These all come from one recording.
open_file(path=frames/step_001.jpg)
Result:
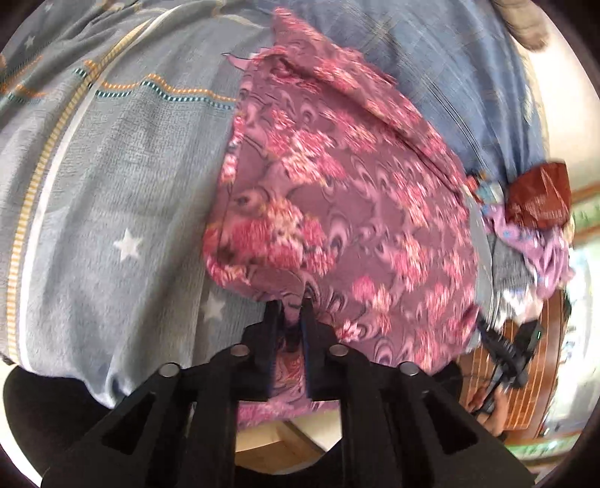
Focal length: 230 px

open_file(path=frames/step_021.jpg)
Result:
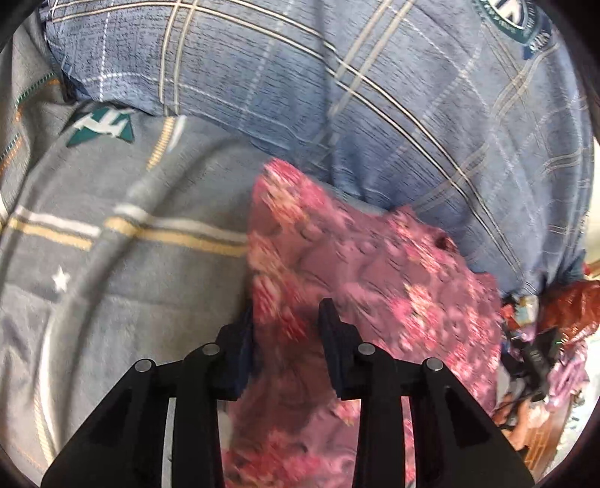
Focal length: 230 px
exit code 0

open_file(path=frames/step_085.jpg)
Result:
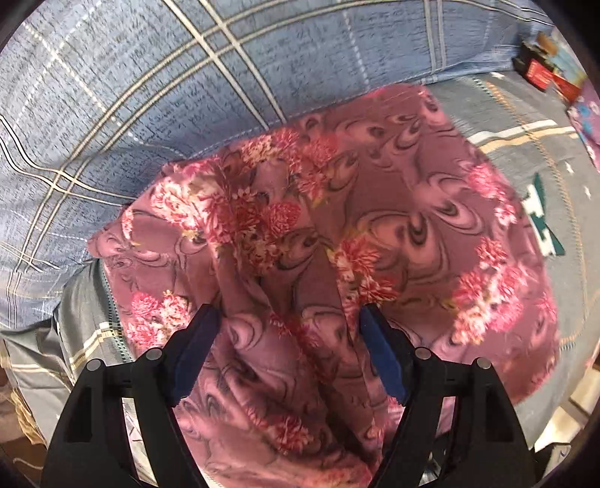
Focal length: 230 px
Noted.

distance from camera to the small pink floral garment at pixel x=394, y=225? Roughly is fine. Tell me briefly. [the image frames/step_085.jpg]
Roughly 11 centimetres from the viewpoint.
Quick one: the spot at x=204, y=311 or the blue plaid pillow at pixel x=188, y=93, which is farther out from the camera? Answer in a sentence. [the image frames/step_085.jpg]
The blue plaid pillow at pixel x=188, y=93 is the more distant one.
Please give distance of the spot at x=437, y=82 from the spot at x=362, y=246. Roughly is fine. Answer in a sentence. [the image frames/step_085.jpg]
The distance is about 18 centimetres.
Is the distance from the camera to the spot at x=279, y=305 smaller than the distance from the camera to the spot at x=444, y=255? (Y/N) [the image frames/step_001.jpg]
Y
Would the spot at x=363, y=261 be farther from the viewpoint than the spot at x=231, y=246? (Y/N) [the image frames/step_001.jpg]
Y
